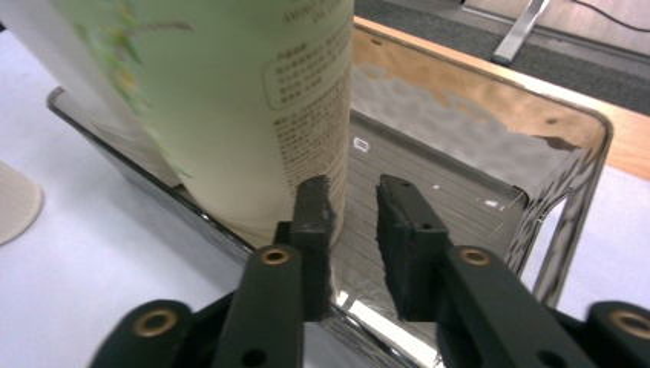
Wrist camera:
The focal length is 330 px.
Q: Is the green pump bottle at (232,100) nearer the camera than pixel (408,74), or is it the reverse? Answer in JSON.
A: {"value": "green pump bottle at (232,100)"}
Q: Is distance camera to pixel (575,223) smaller than 7.5 cm? Answer in JSON.
A: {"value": false}
Q: Depth order question: does pixel (85,28) come after pixel (348,261) going away from the camera? Answer in JSON.
A: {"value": false}
Q: Nearer to camera: pixel (408,342), or pixel (594,78)? Answer in JSON.
A: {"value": "pixel (408,342)"}
Q: Looking at this photo, what's the depth of pixel (453,23)? (Unit: cm) Answer in JSON.
A: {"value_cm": 137.2}
Q: Pixel (85,28) and the green pump bottle at (232,100): distance? (Unit: cm) Answer in JSON.
A: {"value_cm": 3.3}
